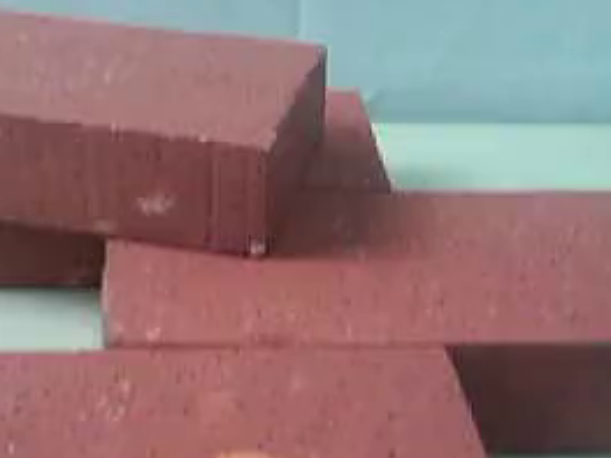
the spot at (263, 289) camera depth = 43.3 cm
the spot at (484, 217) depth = 49.2 cm
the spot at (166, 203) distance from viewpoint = 45.0 cm
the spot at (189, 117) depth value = 45.3 cm
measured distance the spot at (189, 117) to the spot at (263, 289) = 7.6 cm
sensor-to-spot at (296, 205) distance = 49.2 cm
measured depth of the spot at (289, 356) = 39.8 cm
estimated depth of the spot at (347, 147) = 55.1 cm
